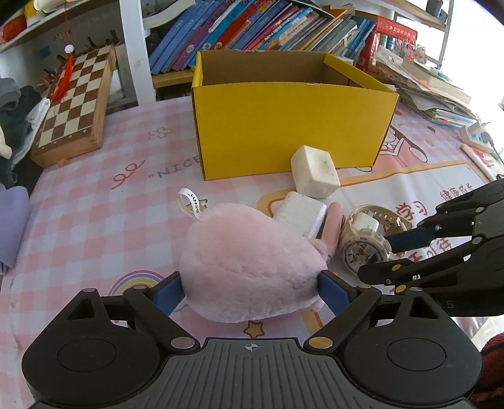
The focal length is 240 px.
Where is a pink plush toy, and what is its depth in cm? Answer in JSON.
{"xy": [248, 267], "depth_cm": 12.4}
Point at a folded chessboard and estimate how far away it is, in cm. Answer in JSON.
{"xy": [75, 104], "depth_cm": 29.9}
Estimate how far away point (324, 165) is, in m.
0.25
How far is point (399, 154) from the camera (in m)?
0.34
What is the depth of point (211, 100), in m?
0.20
